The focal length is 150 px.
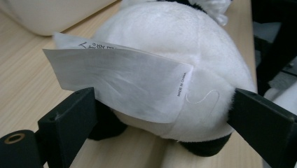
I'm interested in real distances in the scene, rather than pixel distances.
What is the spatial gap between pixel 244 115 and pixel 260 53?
1.47m

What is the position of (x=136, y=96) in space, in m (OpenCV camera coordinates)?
(-0.007, 0.007, 0.086)

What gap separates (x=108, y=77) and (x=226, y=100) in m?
0.07

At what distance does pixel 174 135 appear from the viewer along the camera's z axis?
93mm

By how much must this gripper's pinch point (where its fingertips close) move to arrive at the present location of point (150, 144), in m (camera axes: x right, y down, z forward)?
(-0.007, 0.065, 0.068)

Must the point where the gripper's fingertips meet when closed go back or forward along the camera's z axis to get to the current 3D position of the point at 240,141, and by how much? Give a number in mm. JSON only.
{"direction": "forward", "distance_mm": 82}

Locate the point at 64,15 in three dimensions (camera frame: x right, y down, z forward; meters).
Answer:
(-0.131, -0.108, 0.236)

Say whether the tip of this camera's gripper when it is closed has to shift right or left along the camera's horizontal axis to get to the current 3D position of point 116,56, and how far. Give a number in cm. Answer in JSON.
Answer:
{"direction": "left", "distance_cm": 2.7}

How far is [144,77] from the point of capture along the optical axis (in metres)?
0.08

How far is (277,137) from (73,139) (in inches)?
3.36

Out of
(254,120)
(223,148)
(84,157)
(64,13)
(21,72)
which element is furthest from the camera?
(64,13)

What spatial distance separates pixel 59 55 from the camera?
0.09 metres

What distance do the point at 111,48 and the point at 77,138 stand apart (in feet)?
0.15

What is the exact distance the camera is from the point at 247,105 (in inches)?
3.01

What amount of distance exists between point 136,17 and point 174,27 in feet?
0.08

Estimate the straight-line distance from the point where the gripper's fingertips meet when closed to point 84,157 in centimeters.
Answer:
12.1

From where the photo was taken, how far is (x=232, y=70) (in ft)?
0.29

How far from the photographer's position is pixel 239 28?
324 millimetres

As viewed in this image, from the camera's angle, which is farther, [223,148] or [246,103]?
[223,148]

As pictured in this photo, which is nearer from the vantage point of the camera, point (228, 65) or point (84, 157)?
point (228, 65)

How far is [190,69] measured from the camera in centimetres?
8.2

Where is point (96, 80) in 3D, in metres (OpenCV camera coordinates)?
(-0.030, -0.002, 0.089)

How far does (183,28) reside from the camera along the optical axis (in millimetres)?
87

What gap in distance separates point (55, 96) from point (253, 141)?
8.43 inches

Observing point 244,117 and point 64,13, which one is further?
point 64,13

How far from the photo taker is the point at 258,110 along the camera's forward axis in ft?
0.23

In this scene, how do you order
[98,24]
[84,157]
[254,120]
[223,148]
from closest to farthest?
1. [254,120]
2. [84,157]
3. [223,148]
4. [98,24]
